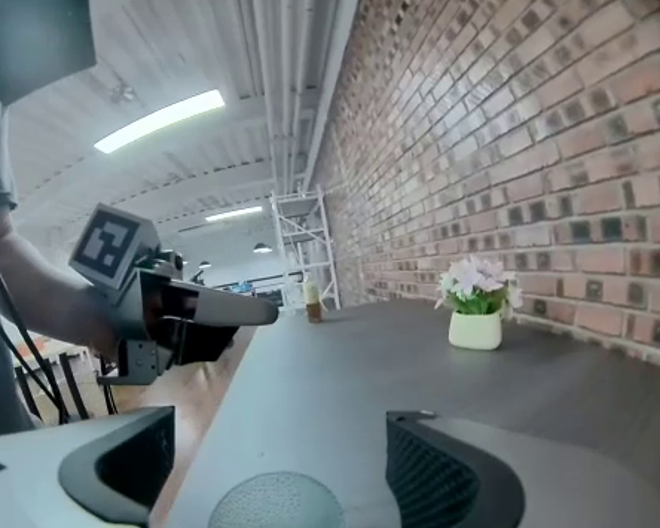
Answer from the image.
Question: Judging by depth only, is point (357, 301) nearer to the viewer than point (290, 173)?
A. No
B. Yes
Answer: B

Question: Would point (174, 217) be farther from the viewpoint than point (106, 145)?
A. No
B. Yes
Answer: B

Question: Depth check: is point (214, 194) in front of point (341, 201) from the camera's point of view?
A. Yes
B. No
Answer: B

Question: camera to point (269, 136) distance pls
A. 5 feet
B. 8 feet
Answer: B

